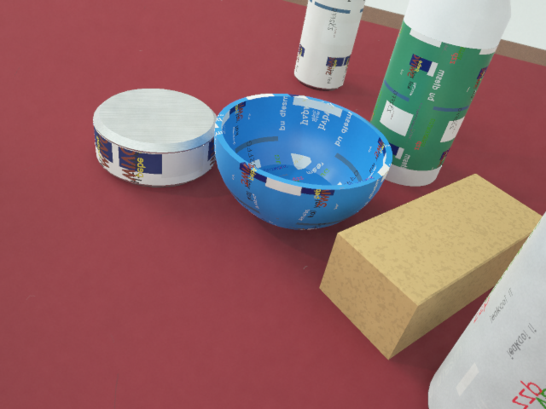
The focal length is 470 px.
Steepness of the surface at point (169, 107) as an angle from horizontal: 0°
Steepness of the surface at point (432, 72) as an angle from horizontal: 90°
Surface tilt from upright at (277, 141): 31°
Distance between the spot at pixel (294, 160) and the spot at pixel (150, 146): 4 inches
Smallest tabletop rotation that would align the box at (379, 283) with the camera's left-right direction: 37°
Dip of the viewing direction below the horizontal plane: 38°
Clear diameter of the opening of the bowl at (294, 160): 4 inches
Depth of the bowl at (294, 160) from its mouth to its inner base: 2 inches
